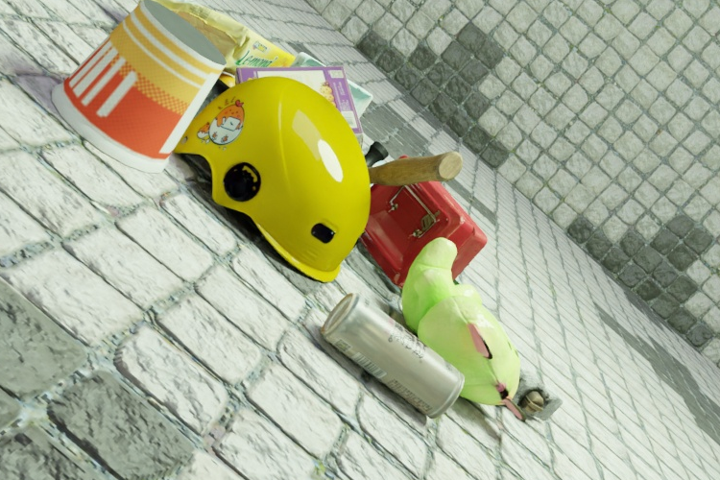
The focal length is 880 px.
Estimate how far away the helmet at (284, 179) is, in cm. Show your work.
Endpoints: (210, 101), (363, 232)
Actual span ≈ 22.0 cm
Span in pixels = sqrt((363 - 210)^2 + (232 - 101)^2) = 201 px
Distance from the camera = focal length * actual span / span in pixels = 880 * 22.0 / 201 = 96.3 cm
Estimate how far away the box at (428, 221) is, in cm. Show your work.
Endpoints: (360, 239), (487, 238)
Actual span ≈ 16.5 cm
Span in pixels = sqrt((487 - 360)^2 + (239 - 238)^2) = 127 px
Distance from the camera = focal length * actual span / span in pixels = 880 * 16.5 / 127 = 114.3 cm
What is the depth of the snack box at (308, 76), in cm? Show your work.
Endpoints: (236, 70), (363, 131)
Actual span ≈ 18.2 cm
Span in pixels = sqrt((363 - 236)^2 + (131 - 70)^2) = 141 px
Distance from the camera = focal length * actual span / span in pixels = 880 * 18.2 / 141 = 113.6 cm
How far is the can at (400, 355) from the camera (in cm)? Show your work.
Endpoints: (332, 309), (455, 402)
Actual span ≈ 14.4 cm
Span in pixels = sqrt((455 - 332)^2 + (402 - 309)^2) = 154 px
Distance from the camera = focal length * actual span / span in pixels = 880 * 14.4 / 154 = 82.3 cm
